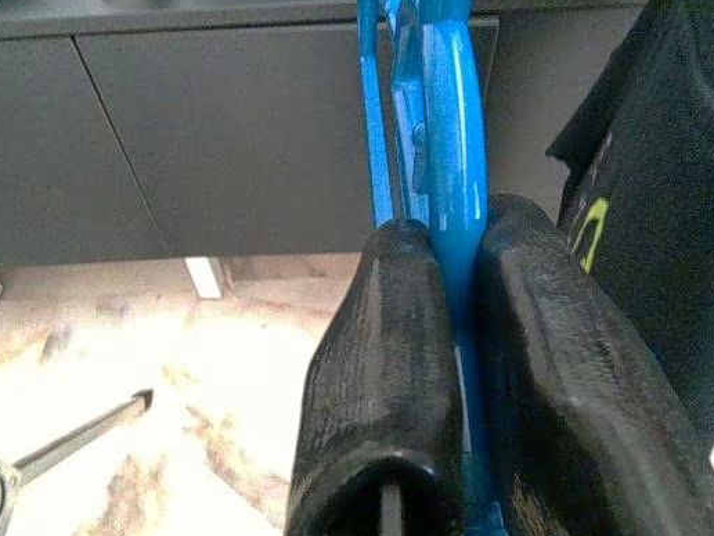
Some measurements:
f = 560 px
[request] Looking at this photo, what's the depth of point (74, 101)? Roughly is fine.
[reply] 23 in
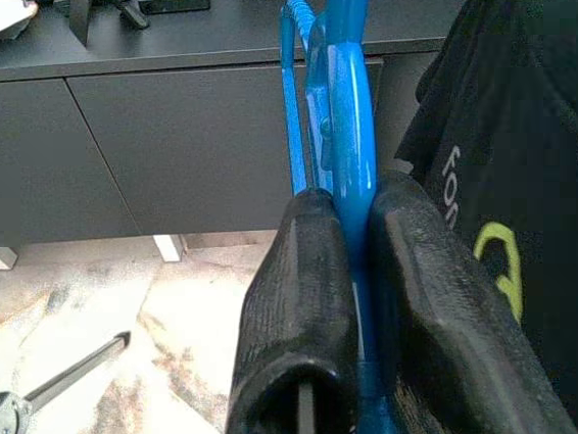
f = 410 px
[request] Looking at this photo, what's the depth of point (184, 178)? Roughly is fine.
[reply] 27 in
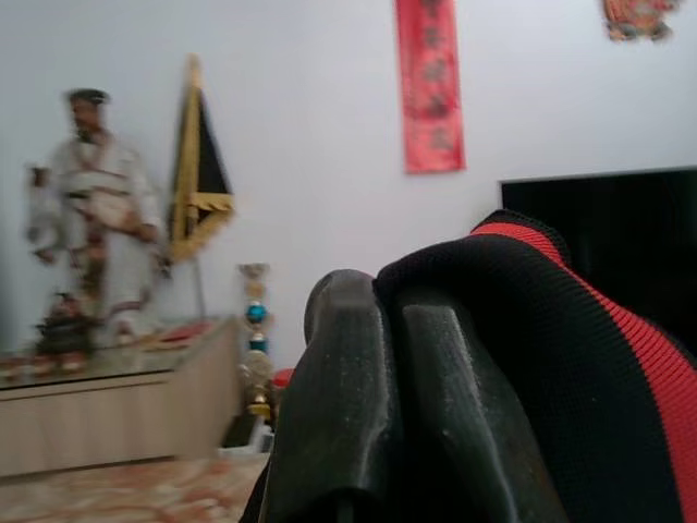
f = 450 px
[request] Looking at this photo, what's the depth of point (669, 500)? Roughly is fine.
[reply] 3 in
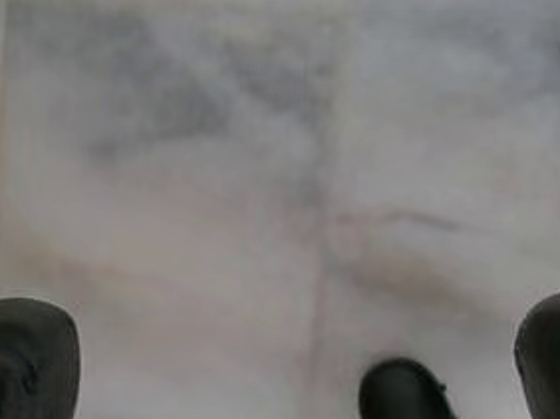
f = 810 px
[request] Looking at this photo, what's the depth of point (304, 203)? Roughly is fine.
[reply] 25 in
